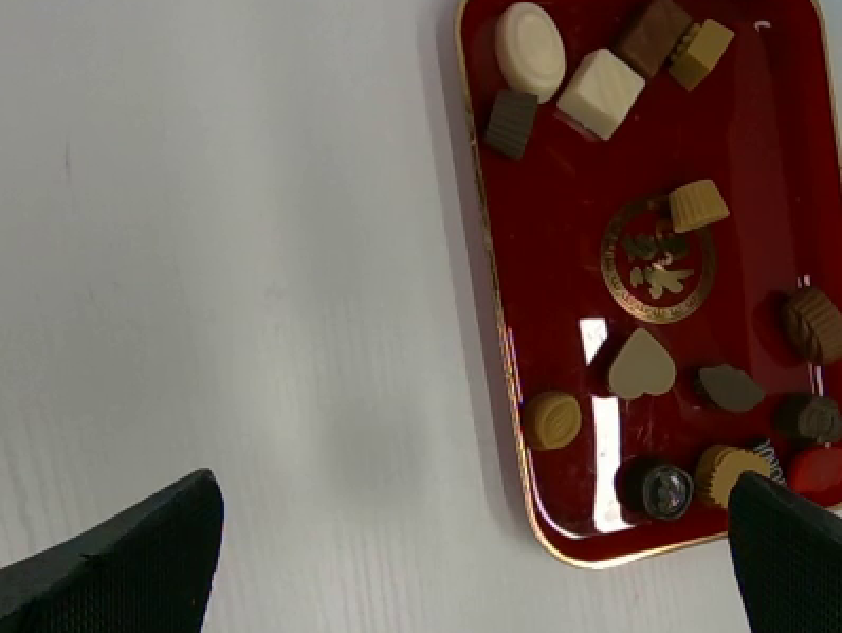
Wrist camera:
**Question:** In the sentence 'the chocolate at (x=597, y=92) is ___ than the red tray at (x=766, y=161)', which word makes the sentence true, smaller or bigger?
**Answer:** smaller

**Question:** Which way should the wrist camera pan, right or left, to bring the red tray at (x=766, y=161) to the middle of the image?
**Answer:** right

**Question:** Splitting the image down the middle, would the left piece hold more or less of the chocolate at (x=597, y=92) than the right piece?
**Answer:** less

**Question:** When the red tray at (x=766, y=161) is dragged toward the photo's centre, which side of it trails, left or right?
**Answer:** right

